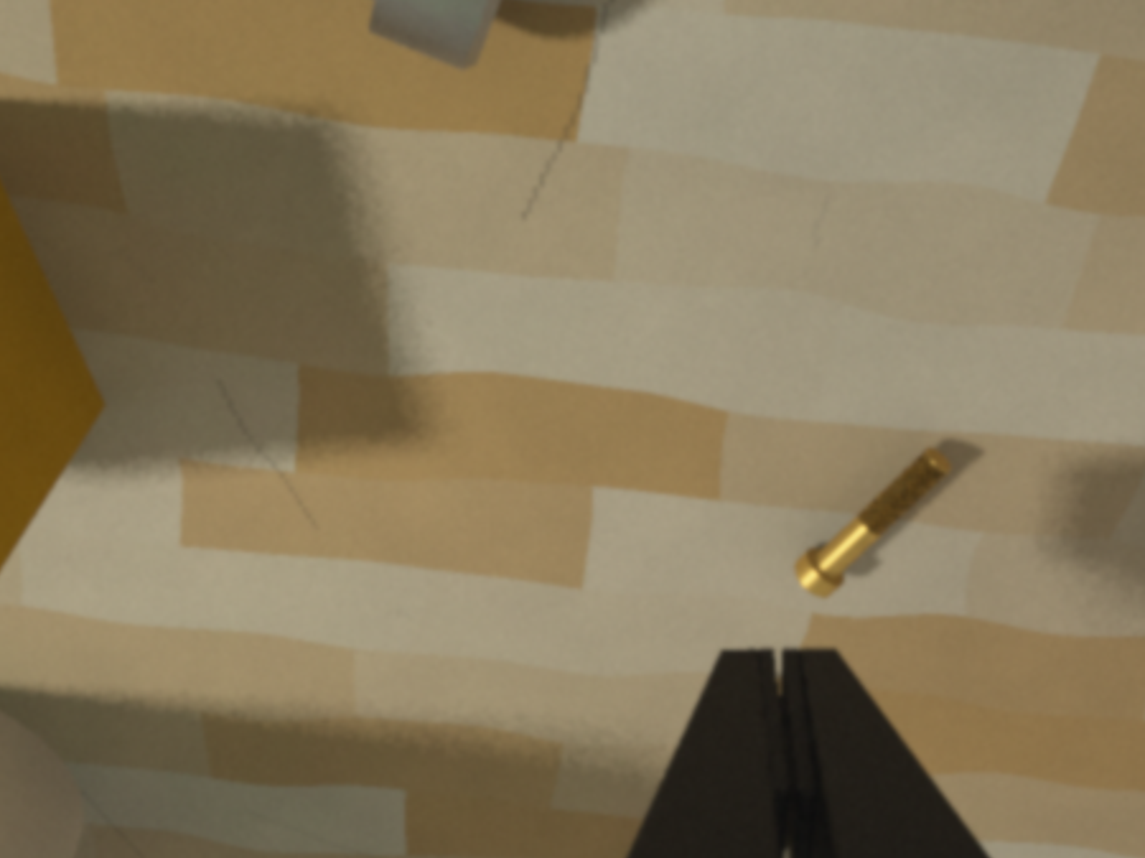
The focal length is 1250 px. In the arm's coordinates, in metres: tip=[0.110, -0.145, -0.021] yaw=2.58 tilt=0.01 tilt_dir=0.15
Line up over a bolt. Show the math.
Bolt: at (868, 525)
Going straight down, the gripper lands at: (753, 467)
Error right in the picture ≈ 0.015 m
Error up in the picture ≈ -0.006 m
Picture right, in the arm's axes = (cos(yaw), sin(yaw)) = (cos(2.58), sin(2.58)) = (-0.846, 0.533)
Picture up, in the arm's axes = (-sin(yaw), cos(yaw)) = (-0.533, -0.846)
Move = error right × picture right + error up × picture up = 0.015 × (-0.846, 0.533) + (-0.006) × (-0.533, -0.846) = (-0.009, 0.013) m
Goal = tip + move = (0.110, -0.145) + (-0.009, 0.013) = (0.101, -0.132) m
Length of the move = √((-0.009)² + 0.013²) = 0.016 m
Lined up before moving (within 0.02 m)? 0.016 < 0.02, so yes
